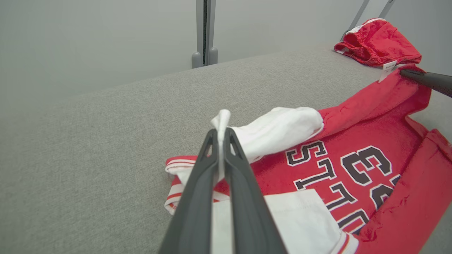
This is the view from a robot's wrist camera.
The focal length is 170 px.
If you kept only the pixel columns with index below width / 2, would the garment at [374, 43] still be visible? No
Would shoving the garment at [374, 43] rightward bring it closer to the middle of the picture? No
